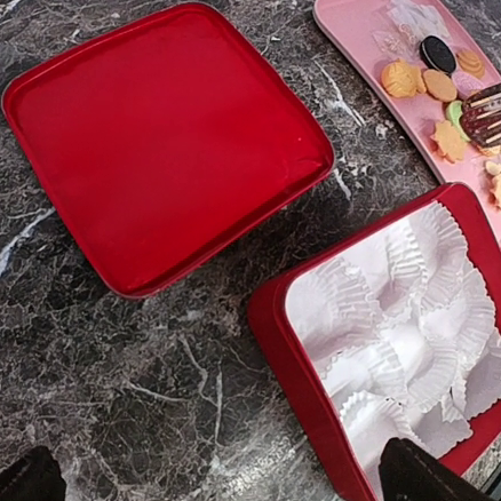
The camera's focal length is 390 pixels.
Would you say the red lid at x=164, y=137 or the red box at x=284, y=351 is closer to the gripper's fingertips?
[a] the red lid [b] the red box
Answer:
b
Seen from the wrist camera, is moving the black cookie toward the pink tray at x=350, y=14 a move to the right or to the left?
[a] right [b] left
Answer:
b
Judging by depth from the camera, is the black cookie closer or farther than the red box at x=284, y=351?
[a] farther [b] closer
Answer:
a
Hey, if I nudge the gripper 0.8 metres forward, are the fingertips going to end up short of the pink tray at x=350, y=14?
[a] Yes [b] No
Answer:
b
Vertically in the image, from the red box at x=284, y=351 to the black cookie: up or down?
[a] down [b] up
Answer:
b
